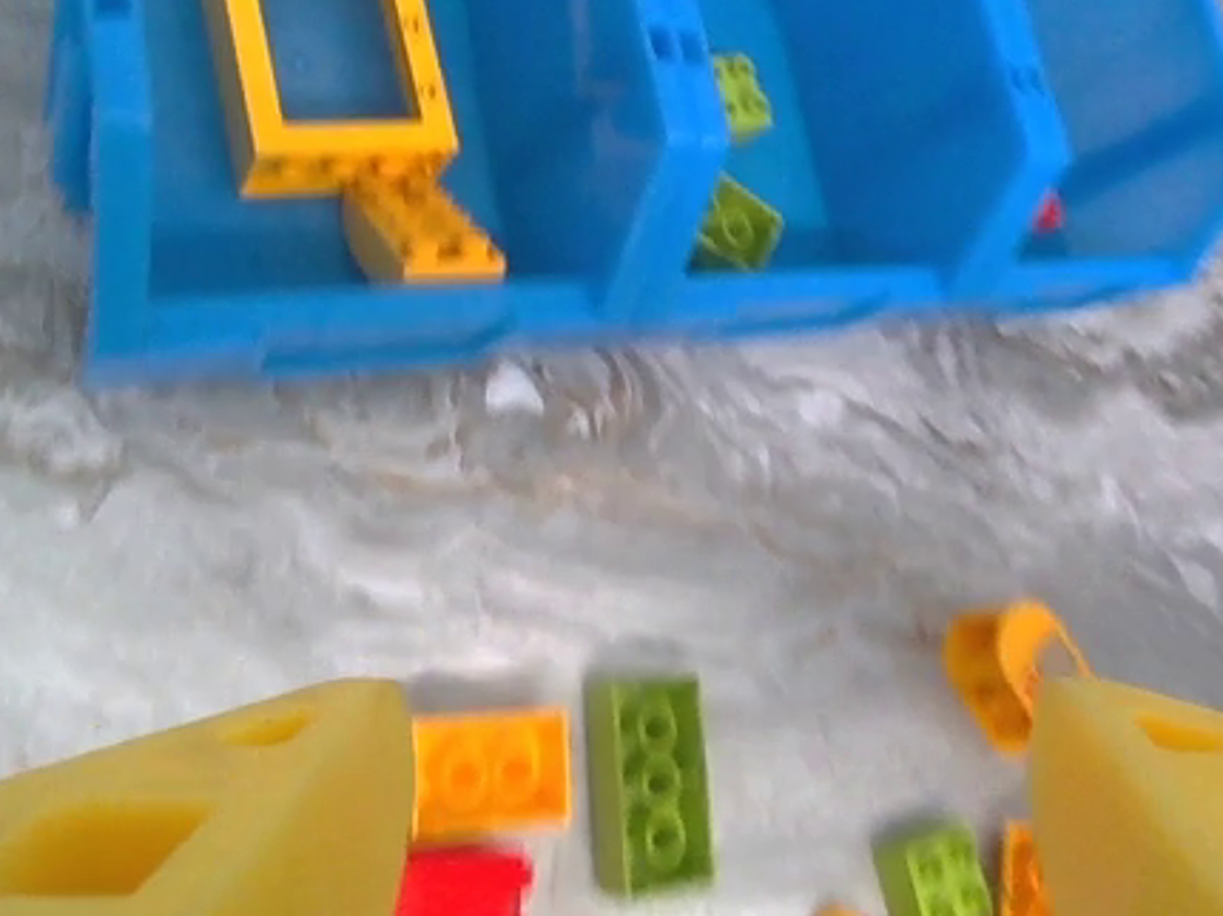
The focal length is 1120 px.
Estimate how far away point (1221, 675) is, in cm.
53.2
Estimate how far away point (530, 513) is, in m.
0.374
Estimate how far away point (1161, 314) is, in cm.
59.7
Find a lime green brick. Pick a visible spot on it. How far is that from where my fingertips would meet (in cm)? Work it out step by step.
Where the fingertips would meet: pixel (720, 740), depth ≈ 9.3 cm
Lime green brick: pixel (644, 723), depth ≈ 35.1 cm
Ahead = object depth − fingertip depth = 35.1 − 9.3 = 25.8 cm
Right of the fingertips ≈ -2.0 cm
Down from the fingertips ≈ 9.2 cm
Total distance = √(ahead² + right² + down²) = √(25.8² + (-2.0)² + 9.2²) = 27.5 cm
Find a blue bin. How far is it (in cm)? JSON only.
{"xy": [1141, 69], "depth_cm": 52.4}
